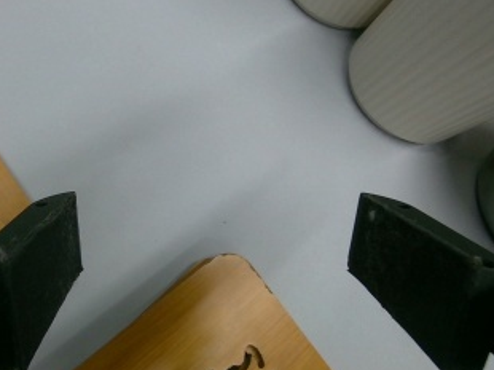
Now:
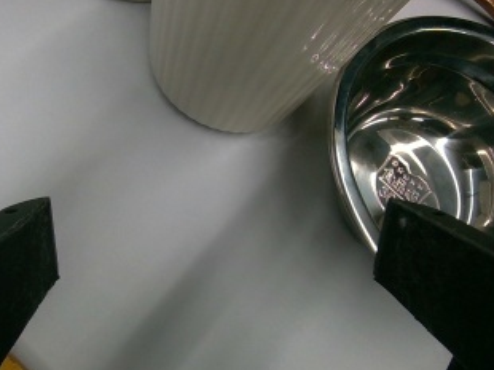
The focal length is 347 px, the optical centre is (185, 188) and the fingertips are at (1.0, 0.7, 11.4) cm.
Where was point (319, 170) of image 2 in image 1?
[466, 186]
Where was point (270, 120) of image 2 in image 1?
[434, 136]
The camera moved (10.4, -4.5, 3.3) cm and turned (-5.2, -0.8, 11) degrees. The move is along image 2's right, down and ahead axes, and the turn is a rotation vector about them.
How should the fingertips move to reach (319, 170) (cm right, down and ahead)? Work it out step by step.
Match in image 1: (466, 186)
Lens distortion: small
With the camera's turn undone = (466, 186) rotated by (5.2, 0.8, -11) degrees = (469, 99)
Disparity in x = 469 - 319 = 150 px
Pixels from centre = 469 - 185 = 284 px
Depth = (focal length * move right - pixels from centre * move ahead) / disparity = (347 * 10.4 - 284 * 3.3) / 150 = (3608.8 - 937.2) / 150 = 2671.6 / 150 = 17.8 cm
Right of the camera = (x - centre x) * depth / focal length = (319 - 185) * 17.8 / 347 = 6.9 cm
Down from the camera = (y - centre y) * depth / focal length = (170 - 188) * 17.8 / 347 = -0.9 cm
Offset = (right, down, depth) - fingertips = (6.9, -0.9, 17.8) - (1.0, 0.7, 11.4) = (5.9, -1.6, 6.4) cm
Between the fingers? no
